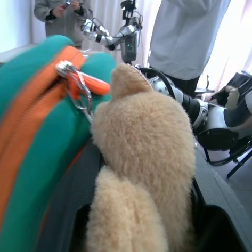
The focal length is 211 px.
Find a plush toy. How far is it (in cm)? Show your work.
Pixel: (141, 159)
Endpoints: (104, 159), (195, 161)
Size in the image = sqrt((195 - 104)^2 + (161 - 159)^2) = 91 px
Actual size ≈ 2.8 cm
Distance from the camera = focal length * actual size / size in the image = 211 * 2.8 / 91 = 6.5 cm
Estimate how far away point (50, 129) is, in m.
0.083
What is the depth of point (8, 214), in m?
0.075
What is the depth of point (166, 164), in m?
0.062
